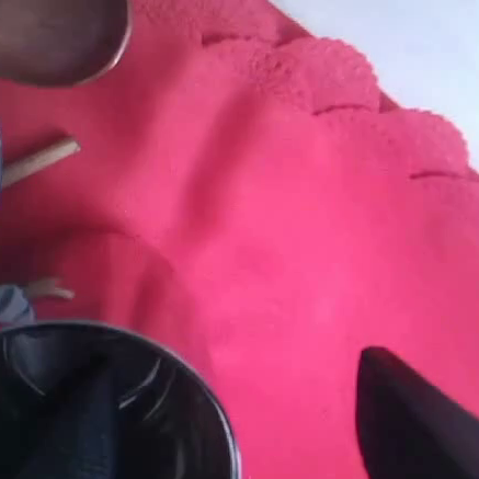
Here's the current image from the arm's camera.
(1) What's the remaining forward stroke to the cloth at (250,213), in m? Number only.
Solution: 0.064
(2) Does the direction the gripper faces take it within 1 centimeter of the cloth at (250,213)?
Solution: No.
